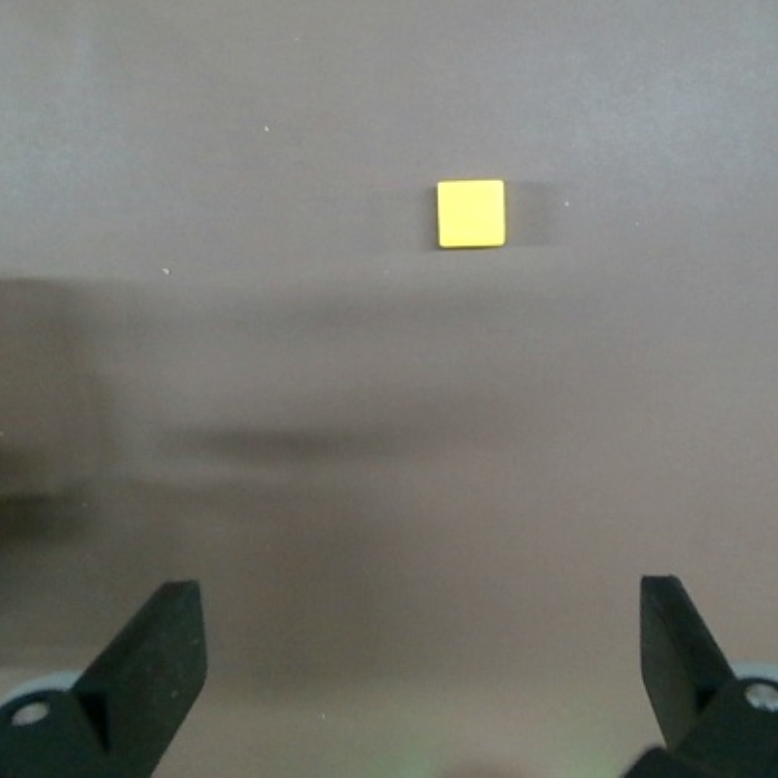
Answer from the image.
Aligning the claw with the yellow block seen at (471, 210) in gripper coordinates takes 15 millimetres to the right and 96 millimetres up.
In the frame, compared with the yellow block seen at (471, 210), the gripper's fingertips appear lower.
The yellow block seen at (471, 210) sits 446 millimetres from the gripper's fingertips.
